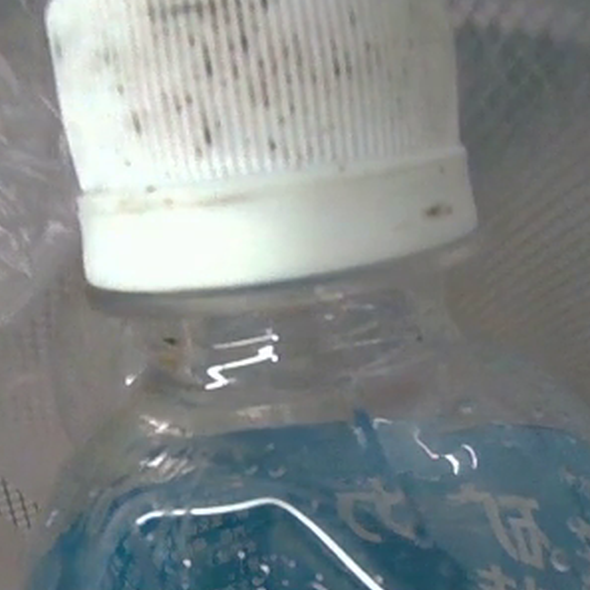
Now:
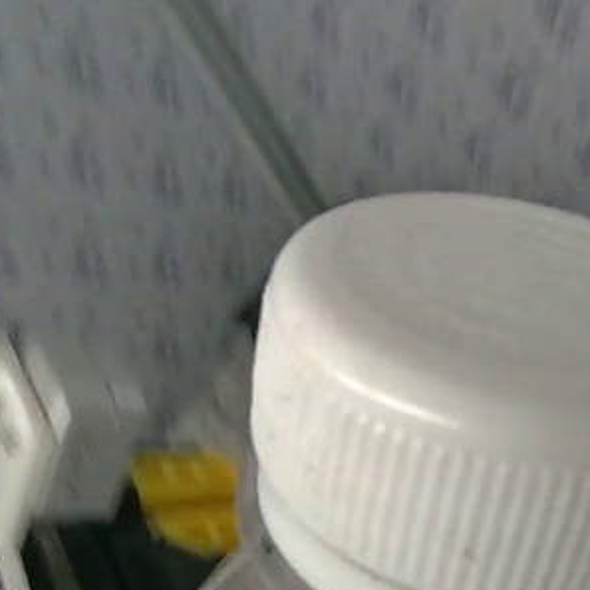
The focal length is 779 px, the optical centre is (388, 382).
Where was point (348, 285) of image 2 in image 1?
moved
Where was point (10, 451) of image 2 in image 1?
moved
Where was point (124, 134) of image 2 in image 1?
out of view
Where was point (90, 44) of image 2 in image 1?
out of view
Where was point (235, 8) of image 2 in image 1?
out of view
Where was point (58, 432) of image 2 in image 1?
moved
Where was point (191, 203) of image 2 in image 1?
out of view
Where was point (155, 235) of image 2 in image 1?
out of view
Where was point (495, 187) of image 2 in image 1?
out of view
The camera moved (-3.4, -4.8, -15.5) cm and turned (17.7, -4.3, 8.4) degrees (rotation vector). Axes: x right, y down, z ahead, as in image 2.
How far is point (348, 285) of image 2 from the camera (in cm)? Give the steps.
Same point in image 1: it moved, so can't triangulate
Depth ~ 6.5 cm
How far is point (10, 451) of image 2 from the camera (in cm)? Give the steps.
Same point in image 1: it moved, so can't triangulate
Depth ~ 20.3 cm
